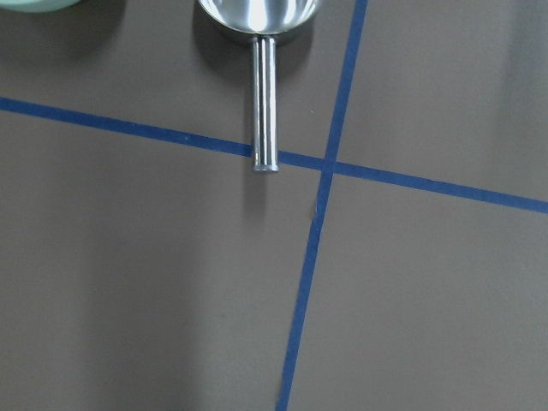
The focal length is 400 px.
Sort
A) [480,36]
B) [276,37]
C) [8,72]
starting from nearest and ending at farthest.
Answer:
[276,37]
[8,72]
[480,36]

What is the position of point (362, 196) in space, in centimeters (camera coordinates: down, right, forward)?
(-0.6, 7.3, 32.9)

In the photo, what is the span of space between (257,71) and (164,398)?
0.878 ft

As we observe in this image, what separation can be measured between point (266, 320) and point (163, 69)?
0.219m

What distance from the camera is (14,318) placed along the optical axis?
313mm

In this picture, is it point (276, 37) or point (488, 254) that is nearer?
point (276, 37)

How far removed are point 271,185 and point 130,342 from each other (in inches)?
6.73

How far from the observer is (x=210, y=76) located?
0.316 meters

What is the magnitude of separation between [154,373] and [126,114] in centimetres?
21.1

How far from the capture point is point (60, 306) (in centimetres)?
31.5

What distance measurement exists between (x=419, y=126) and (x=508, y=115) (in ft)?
0.258

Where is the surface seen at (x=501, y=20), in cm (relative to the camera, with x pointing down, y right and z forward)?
(-15.5, 19.0, 33.2)

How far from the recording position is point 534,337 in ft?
1.132

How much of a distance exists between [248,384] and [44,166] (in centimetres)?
24.0

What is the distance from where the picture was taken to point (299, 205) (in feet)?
1.068

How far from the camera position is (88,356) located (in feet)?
1.044

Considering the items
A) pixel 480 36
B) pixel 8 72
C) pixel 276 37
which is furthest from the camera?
pixel 480 36

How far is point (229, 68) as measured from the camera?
31.7 centimetres

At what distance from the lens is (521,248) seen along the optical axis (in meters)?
0.341

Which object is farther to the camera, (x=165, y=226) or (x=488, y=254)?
(x=488, y=254)

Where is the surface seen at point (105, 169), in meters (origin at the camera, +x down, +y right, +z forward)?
(-0.028, -0.134, 0.313)

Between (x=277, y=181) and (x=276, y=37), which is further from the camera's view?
(x=277, y=181)

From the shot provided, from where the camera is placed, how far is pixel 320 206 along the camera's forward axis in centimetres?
32.7
